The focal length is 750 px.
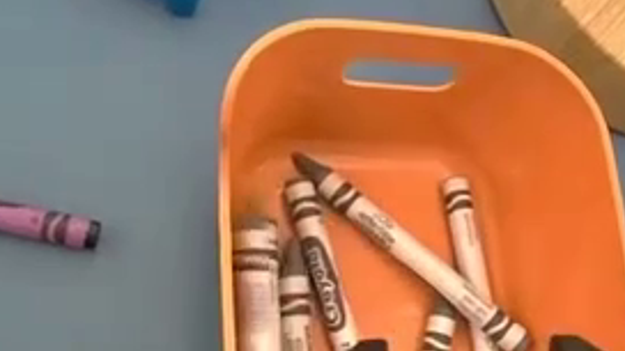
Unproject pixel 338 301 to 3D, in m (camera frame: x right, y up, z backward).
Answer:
(0.008, -0.037, -0.217)

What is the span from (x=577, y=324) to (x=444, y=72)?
8.3 centimetres

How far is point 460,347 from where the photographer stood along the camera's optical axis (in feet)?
0.748

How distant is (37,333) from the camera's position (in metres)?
0.205

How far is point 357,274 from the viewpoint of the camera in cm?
22.9

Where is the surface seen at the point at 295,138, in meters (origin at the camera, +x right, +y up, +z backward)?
(-0.004, 0.010, -0.229)

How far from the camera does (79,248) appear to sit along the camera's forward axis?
0.699 ft

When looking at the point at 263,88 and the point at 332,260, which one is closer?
the point at 263,88

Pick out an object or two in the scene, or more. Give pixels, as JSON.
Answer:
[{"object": "orange tray", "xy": [605, 338]}]

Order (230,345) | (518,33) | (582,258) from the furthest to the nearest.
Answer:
(518,33) → (582,258) → (230,345)

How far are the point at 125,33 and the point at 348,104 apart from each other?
0.075m

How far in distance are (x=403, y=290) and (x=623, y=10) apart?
0.124 meters

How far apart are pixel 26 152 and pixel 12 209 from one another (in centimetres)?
2.0

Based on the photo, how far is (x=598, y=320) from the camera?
195 mm

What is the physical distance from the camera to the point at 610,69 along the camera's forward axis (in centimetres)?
25.2

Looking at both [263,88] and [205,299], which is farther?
[205,299]

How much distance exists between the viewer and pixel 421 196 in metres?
0.244

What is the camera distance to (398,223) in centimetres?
23.9
